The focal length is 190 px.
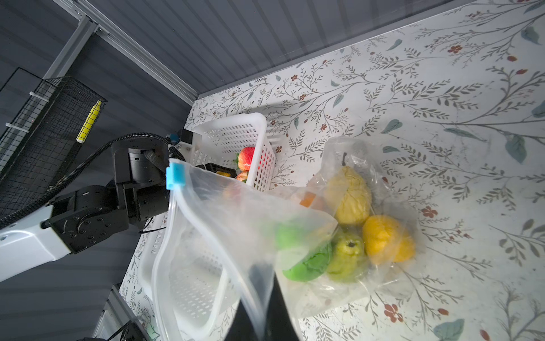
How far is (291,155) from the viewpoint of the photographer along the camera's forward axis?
41.3 centimetres

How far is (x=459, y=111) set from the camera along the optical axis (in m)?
0.267

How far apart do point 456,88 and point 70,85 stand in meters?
0.875

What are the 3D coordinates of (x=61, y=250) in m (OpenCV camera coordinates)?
(-0.266, 0.105, 0.253)

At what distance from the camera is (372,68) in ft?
1.226

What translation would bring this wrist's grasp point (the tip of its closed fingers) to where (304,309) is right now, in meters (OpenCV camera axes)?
(0.060, 0.137, 0.174)

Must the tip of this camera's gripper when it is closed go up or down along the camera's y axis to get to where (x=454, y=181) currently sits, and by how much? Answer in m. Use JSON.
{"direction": "up", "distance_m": 0.032}

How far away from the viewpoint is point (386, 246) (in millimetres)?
214

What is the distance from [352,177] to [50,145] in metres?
0.751

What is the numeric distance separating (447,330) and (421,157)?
192mm

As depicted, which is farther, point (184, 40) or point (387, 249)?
point (184, 40)

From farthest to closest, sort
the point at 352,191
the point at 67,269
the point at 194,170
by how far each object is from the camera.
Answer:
the point at 67,269
the point at 352,191
the point at 194,170

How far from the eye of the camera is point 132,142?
288 mm

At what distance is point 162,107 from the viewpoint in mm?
771

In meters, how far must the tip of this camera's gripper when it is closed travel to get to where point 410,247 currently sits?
0.214

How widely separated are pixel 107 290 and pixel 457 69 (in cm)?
104.3

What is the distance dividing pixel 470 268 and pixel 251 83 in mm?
592

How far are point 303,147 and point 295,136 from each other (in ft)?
0.114

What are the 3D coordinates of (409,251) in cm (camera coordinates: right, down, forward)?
(16.8, 9.1, 21.8)

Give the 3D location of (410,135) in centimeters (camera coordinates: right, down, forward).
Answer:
(22.7, -4.4, 29.2)

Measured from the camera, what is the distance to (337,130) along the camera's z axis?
0.370 meters

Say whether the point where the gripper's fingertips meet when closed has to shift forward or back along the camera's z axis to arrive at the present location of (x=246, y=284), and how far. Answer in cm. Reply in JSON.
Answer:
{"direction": "back", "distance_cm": 2.0}

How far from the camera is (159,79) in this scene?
0.753m

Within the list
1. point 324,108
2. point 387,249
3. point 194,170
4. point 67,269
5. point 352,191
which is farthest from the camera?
point 67,269

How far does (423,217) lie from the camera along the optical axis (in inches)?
9.82

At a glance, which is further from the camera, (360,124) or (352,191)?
(360,124)

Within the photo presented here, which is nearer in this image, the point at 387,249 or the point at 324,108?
the point at 387,249
